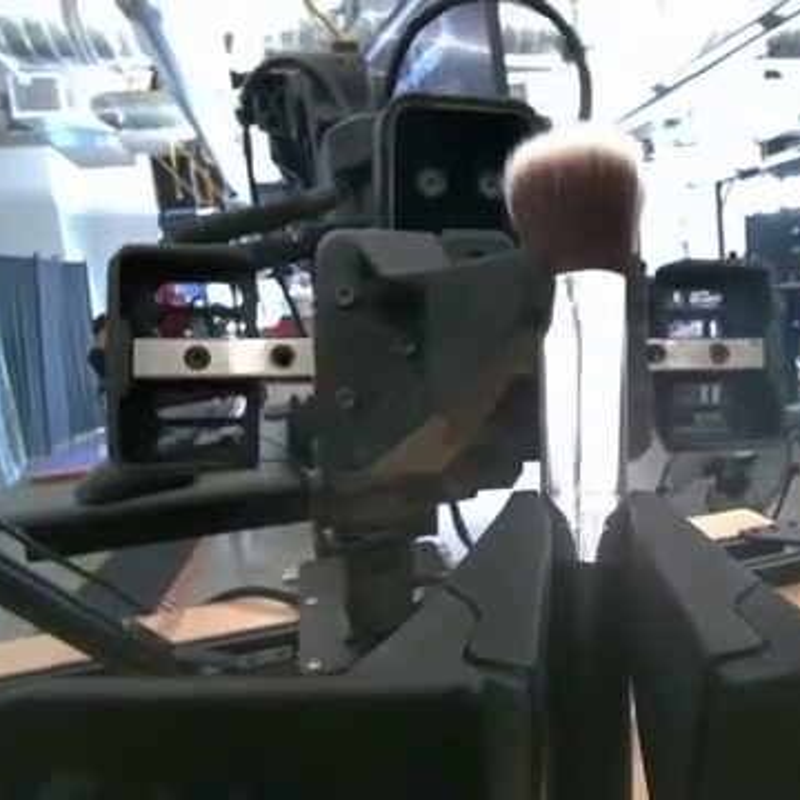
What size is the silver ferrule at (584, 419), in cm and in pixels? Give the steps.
True size ~ 4.0 cm
Edges: (584, 272), (584, 561)
Size in the image = 561 - 272 = 289 px
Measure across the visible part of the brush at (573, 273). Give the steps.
True size ~ 5.6 cm
Edges: (573, 127), (573, 530)
Size in the image = 530 - 127 = 403 px
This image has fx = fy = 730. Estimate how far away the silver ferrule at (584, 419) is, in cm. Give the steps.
Depth = focal length * true size / size in the image = 730 * 4.0 / 289 = 10.1 cm
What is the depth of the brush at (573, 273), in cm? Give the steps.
Depth = focal length * true size / size in the image = 730 * 5.6 / 403 = 10.1 cm
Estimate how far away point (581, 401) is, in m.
0.097
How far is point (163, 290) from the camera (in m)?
0.187
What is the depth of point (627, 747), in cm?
8.6
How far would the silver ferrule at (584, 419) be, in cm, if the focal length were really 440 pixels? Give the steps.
Depth = focal length * true size / size in the image = 440 * 4.0 / 289 = 6.1 cm
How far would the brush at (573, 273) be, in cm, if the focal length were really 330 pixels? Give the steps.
Depth = focal length * true size / size in the image = 330 * 5.6 / 403 = 4.6 cm
